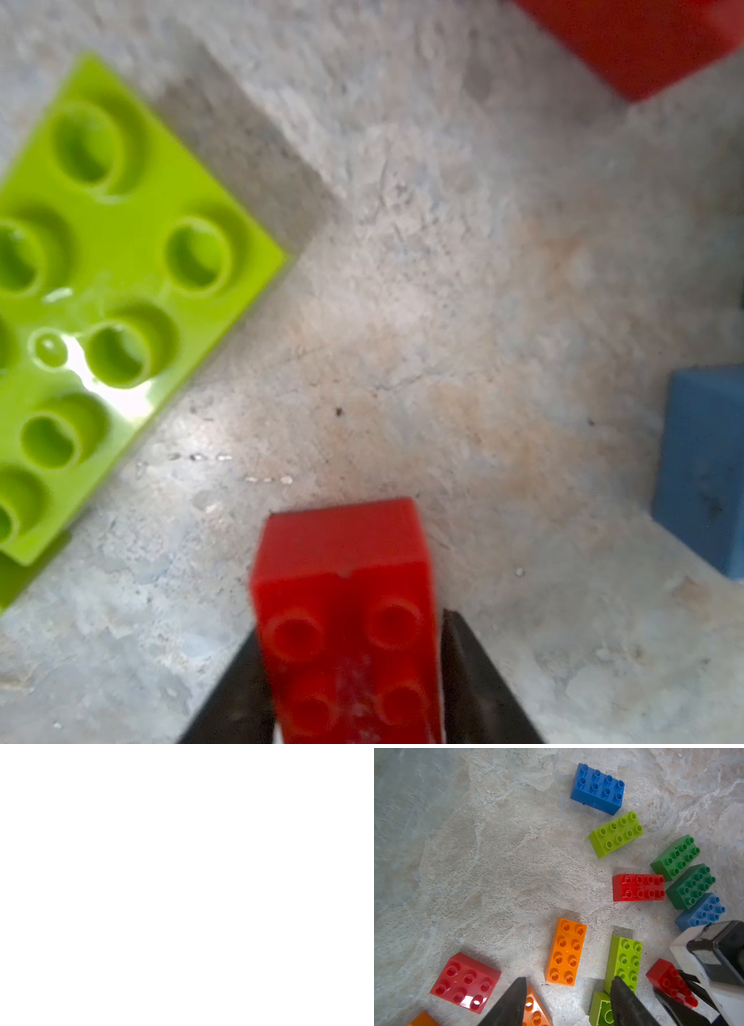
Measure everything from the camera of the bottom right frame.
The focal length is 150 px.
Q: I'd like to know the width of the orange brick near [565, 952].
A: 3.3 centimetres
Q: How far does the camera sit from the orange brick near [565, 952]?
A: 16.1 centimetres
